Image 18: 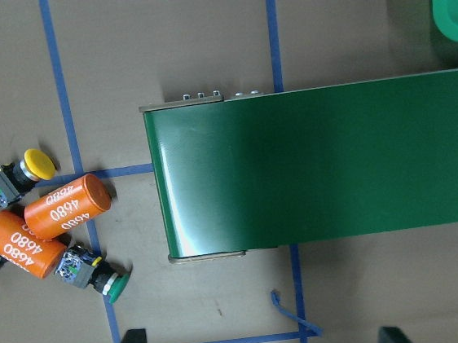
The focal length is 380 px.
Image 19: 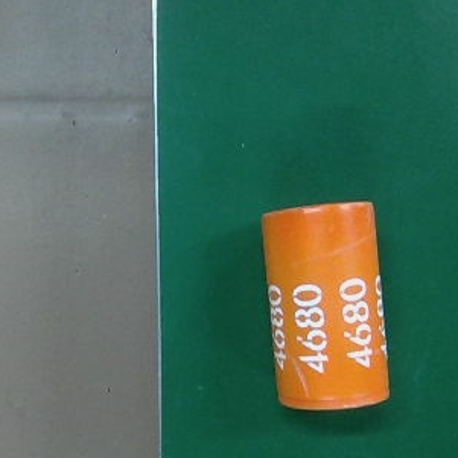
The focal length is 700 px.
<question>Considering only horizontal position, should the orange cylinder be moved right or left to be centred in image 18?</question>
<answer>right</answer>
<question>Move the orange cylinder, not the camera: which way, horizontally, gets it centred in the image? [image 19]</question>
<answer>left</answer>
